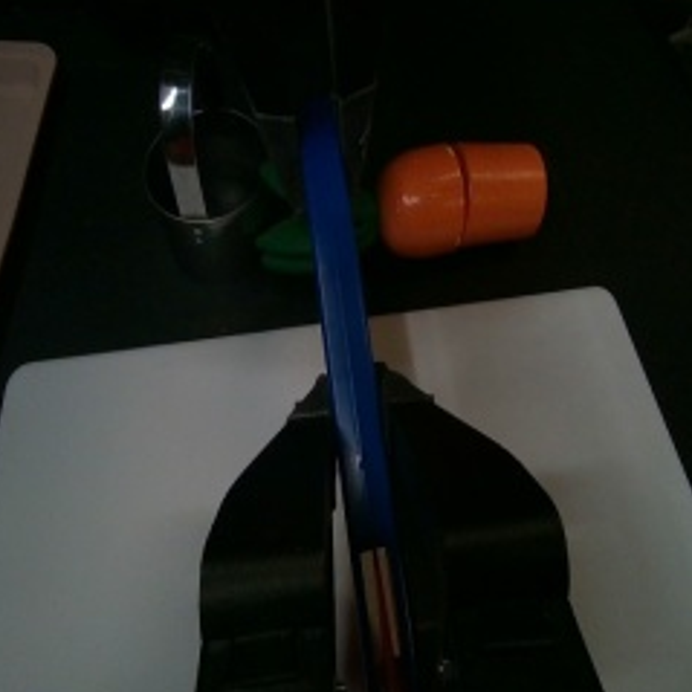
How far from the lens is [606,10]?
29.2 centimetres

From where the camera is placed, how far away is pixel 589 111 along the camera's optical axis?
10.21 inches

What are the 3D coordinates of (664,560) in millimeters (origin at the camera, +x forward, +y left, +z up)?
(164, -117, -59)

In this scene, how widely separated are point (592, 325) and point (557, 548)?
5.96 inches

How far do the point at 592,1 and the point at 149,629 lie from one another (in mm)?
363

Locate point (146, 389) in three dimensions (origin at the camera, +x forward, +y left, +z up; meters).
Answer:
(0.188, 0.083, -0.013)

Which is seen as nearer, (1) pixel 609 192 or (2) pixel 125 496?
(2) pixel 125 496

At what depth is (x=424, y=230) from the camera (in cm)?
20.0

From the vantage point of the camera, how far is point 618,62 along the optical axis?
0.28 meters

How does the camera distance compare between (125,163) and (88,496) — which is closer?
(88,496)

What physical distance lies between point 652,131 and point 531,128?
0.233 ft

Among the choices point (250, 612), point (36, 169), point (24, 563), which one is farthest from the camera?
point (36, 169)

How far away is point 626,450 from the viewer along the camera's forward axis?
179 millimetres

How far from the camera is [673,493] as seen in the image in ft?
0.57

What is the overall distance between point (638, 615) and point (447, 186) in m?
0.14

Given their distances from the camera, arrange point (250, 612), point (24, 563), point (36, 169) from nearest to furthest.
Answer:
point (250, 612), point (24, 563), point (36, 169)

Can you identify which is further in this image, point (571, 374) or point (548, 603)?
point (571, 374)

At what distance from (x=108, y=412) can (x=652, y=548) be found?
21.4 cm

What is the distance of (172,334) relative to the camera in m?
0.21

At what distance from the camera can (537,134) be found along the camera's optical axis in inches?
9.95

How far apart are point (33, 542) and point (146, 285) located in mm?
92

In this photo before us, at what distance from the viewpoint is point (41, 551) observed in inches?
6.50

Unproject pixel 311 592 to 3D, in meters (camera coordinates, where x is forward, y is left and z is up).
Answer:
(0.071, 0.005, -0.029)
